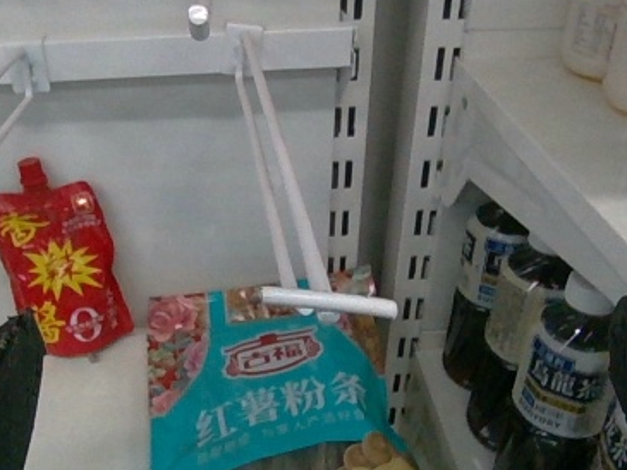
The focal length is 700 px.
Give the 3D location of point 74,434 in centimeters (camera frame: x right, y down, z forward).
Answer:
(-18.0, 15.2, 52.0)

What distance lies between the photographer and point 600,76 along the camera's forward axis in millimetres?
488

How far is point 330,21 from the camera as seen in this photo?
1.651ft

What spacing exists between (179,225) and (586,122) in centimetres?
32.0

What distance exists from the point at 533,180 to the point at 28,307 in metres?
0.401

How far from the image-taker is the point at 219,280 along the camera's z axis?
61.7 centimetres

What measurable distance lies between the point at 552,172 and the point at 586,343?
0.396 feet

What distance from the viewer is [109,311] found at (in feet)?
1.908

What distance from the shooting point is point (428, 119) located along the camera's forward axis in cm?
57.1

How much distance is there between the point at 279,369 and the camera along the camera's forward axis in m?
0.527

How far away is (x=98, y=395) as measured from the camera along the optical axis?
0.555 m

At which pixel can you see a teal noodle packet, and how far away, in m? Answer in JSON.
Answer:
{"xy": [260, 412], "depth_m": 0.492}

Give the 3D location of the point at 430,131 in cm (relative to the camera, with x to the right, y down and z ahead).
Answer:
(9.6, -8.6, 57.8)

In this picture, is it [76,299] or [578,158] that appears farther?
[76,299]

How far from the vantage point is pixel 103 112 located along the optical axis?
0.508m

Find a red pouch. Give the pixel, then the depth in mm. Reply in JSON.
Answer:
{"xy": [54, 266], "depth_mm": 554}

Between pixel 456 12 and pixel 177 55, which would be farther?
pixel 456 12

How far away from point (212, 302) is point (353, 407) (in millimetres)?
178

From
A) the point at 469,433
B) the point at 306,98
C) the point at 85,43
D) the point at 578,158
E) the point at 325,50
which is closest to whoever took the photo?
the point at 578,158
